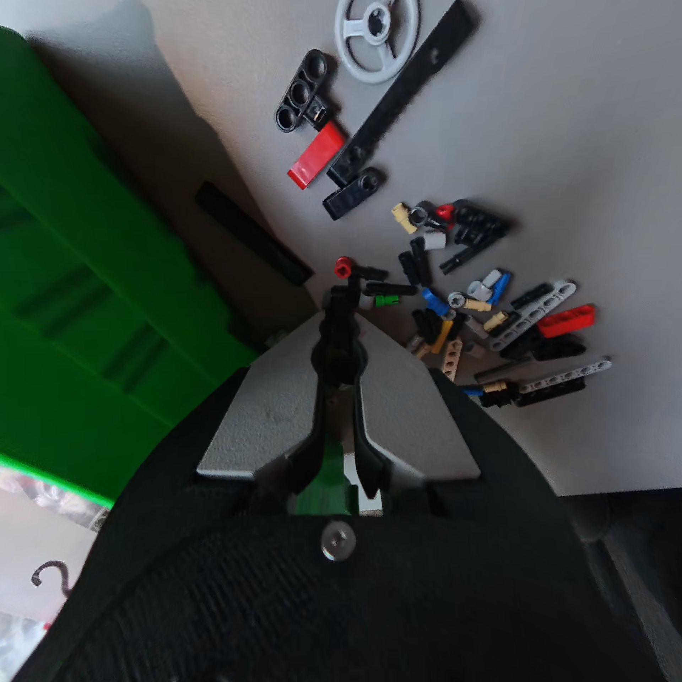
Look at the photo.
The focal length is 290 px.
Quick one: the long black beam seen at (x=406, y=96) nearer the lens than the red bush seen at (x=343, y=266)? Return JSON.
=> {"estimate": true}
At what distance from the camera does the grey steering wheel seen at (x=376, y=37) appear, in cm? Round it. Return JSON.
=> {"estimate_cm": 8}
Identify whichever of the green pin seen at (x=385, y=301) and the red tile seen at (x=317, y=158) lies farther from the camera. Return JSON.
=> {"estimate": "green pin"}
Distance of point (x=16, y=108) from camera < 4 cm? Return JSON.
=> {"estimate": false}
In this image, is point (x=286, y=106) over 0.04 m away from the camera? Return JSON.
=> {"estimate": true}
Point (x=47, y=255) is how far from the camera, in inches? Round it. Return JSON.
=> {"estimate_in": 3}
